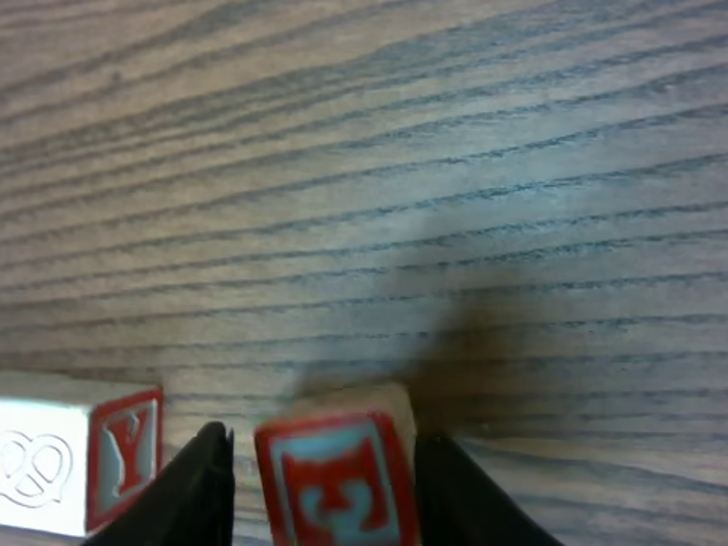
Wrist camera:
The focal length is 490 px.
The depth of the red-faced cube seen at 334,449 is eight centimetres.
